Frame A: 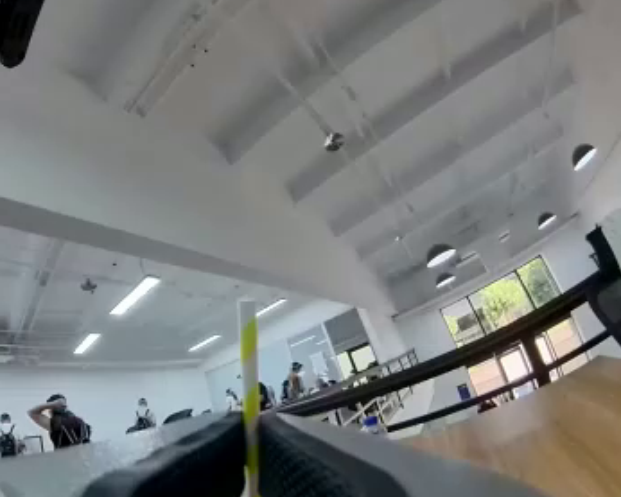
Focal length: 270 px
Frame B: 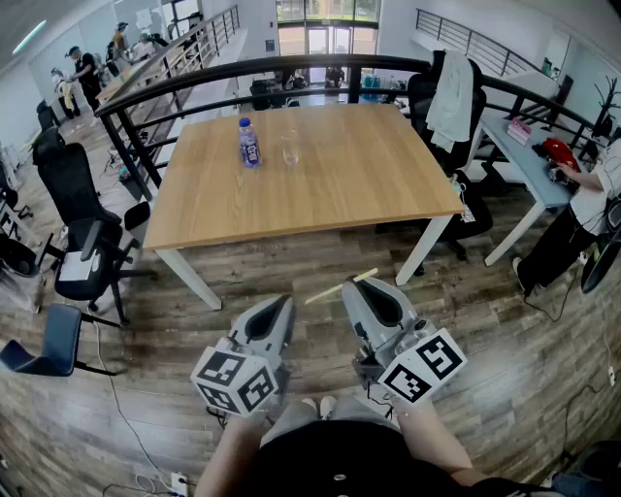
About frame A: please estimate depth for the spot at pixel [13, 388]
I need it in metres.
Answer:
2.94
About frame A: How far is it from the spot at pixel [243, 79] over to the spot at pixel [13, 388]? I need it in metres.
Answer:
6.84
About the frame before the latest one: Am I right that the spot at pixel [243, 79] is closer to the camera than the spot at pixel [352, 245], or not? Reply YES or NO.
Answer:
YES
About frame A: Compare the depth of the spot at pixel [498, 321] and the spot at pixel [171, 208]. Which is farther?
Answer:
spot at pixel [498, 321]
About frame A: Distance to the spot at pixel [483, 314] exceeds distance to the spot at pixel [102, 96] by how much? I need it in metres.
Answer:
4.72
